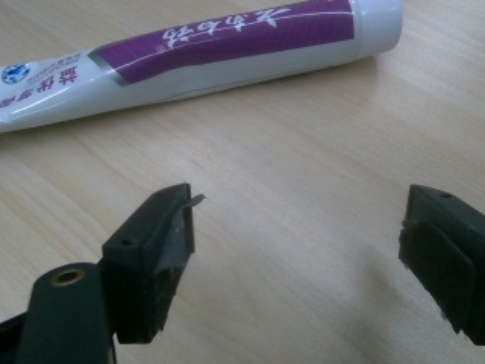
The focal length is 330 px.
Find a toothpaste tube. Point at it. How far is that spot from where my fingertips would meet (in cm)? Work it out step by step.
Where the fingertips would meet: at (293, 201), depth ≈ 11.2 cm
Toothpaste tube: at (220, 53), depth ≈ 13.8 cm
Ahead = object depth - fingertip depth = 13.8 - 11.2 = 2.6 cm
Right of the fingertips ≈ -2.9 cm
Down from the fingertips ≈ -6.0 cm
Distance = sqrt(ahead^2 + right^2 + down^2) = sqrt(2.6^2 + (-2.9)^2 + (-6.0)^2) = 7.2 cm
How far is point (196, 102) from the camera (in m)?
0.161
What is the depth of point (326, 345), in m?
0.113
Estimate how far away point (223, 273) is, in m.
0.124
